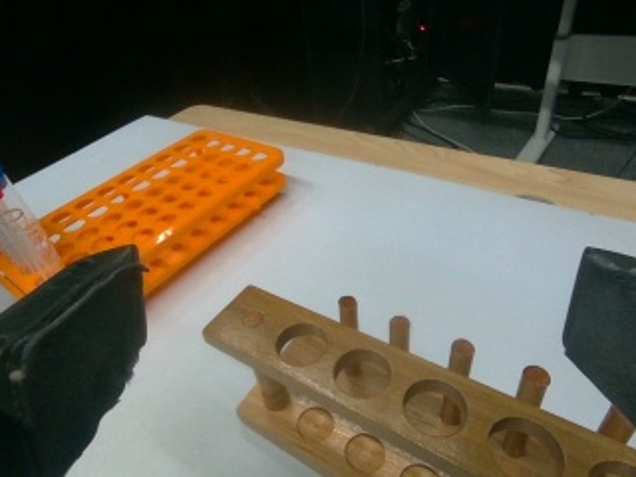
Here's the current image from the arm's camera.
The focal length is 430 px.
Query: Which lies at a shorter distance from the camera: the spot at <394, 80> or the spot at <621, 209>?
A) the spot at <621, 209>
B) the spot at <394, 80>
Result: A
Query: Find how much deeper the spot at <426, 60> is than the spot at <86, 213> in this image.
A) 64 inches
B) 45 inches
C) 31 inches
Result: A
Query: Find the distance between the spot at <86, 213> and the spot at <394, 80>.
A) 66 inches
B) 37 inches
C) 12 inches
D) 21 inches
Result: A
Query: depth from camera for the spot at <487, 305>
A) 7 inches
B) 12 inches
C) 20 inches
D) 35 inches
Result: B
